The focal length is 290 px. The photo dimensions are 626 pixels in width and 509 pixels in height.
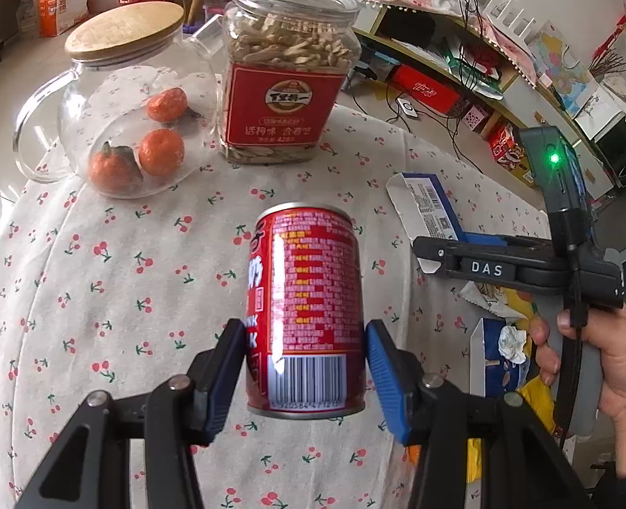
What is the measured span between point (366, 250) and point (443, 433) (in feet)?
0.607

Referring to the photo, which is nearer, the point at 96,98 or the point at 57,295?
the point at 96,98

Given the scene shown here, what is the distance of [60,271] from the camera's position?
0.152m

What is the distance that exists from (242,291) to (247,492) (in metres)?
0.142

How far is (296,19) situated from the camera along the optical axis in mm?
132

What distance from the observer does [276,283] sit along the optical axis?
0.107 metres

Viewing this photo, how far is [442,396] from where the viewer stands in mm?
69

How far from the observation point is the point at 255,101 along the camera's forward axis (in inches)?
6.90

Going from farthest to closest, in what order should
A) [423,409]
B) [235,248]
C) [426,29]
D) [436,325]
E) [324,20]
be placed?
[426,29]
[436,325]
[235,248]
[324,20]
[423,409]

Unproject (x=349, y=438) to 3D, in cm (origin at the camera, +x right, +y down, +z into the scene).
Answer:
(2.7, 12.8, 17.1)

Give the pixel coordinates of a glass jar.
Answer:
(129, 115)

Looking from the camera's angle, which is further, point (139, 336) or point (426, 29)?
point (426, 29)

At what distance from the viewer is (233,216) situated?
0.211 meters

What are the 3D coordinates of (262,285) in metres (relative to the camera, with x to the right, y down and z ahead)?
(-0.020, 0.012, 0.110)

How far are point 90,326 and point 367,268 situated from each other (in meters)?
0.213

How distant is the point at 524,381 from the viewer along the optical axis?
0.664ft

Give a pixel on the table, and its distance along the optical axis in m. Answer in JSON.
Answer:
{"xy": [82, 297], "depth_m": 0.153}

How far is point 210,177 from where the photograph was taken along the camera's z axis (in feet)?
0.718

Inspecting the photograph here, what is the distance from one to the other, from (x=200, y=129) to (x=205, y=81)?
0.126 ft

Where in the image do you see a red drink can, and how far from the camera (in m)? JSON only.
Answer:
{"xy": [307, 307], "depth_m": 0.102}
